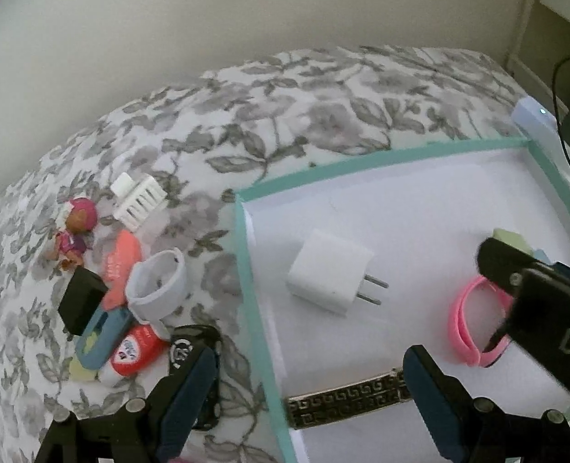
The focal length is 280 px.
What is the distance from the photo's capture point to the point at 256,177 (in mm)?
244

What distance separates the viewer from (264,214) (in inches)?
8.67

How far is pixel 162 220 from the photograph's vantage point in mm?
244

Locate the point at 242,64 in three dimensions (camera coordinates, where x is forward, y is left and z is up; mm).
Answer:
(375, 69, 260)

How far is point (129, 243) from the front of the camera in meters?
0.217

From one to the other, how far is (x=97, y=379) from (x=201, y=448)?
4.55 inches

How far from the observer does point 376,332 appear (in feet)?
0.531

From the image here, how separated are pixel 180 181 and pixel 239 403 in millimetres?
208

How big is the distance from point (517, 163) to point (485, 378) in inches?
8.45

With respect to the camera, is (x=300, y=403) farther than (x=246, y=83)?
No

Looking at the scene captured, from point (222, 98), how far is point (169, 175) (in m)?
0.132

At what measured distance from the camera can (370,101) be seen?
26.5cm

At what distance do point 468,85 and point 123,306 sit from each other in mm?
464

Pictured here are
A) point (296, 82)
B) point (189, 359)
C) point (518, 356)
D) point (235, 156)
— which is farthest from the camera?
point (296, 82)

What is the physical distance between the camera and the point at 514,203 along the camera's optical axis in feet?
0.617

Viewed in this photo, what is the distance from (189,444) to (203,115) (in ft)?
1.112

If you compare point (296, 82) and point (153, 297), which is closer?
point (153, 297)

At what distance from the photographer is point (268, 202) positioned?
21.5 centimetres

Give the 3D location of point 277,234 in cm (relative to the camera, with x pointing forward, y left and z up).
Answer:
(21.0, 0.6, -0.2)

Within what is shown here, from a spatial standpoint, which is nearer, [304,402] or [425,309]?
[304,402]

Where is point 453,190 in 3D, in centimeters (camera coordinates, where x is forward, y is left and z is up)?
(20.3, -13.9, 3.9)

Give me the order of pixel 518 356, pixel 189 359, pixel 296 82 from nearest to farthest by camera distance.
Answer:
pixel 189 359
pixel 518 356
pixel 296 82

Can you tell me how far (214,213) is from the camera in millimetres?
235
